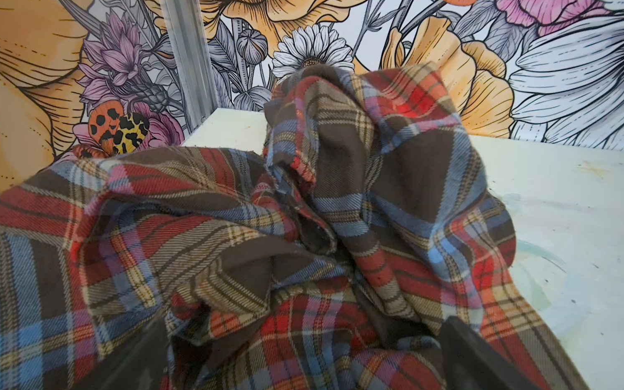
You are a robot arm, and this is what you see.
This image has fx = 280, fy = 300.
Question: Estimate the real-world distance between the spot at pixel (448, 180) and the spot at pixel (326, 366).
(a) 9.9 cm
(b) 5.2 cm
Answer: (a) 9.9 cm

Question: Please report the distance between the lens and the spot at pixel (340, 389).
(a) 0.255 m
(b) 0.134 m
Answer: (b) 0.134 m

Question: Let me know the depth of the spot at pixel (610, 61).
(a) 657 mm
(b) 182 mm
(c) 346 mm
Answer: (c) 346 mm

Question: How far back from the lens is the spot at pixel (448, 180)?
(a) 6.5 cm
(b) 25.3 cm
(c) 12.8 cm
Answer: (c) 12.8 cm

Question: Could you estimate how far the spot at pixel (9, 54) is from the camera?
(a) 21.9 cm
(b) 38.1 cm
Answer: (a) 21.9 cm

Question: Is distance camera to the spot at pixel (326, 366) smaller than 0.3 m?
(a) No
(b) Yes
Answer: (b) Yes

